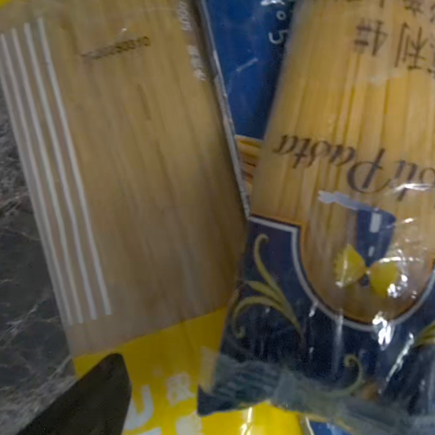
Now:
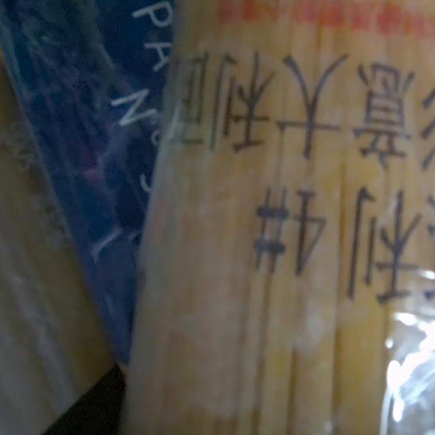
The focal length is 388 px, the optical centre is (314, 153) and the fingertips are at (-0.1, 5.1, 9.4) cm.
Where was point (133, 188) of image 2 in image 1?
[265, 39]
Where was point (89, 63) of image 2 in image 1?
out of view
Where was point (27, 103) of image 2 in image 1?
out of view
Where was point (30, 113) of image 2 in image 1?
out of view
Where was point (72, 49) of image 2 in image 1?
out of view
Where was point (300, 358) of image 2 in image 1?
[372, 88]
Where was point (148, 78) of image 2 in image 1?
out of view
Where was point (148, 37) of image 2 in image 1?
out of view
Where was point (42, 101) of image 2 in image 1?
out of view
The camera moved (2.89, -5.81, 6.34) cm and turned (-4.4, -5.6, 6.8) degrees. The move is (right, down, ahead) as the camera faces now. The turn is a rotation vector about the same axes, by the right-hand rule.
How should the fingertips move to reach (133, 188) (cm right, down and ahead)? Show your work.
Same point in image 1: (265, 39)
Lens distortion: small, but non-square pixels can throw off triangulation
Depth ≈ 8.2 cm
Right of the camera = (x - centre x) * depth / focal length = (133 - 314) * 8.2 / 388 = -3.8 cm
Down from the camera = (y - centre y) * depth / focal length = (188 - 153) * 8.2 / 388 = 0.7 cm
Offset = (right, down, depth) - fingertips = (-3.8, 0.7, 8.2) - (-0.1, 5.1, 9.4) = (-3.7, -4.4, -1.2) cm
Between the fingers? no
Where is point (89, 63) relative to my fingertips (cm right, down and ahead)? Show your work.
Same point in image 1: out of view, so can't triangulate
Depth ≈ 8.4 cm
Right of the camera ≈ -4.9 cm
Down from the camera ≈ -1.8 cm
Offset = (right, down, depth) - fingertips = (-4.9, -1.8, 8.4) - (-0.1, 5.1, 9.4) = (-4.8, -6.9, -1.0) cm
Between the fingers? no
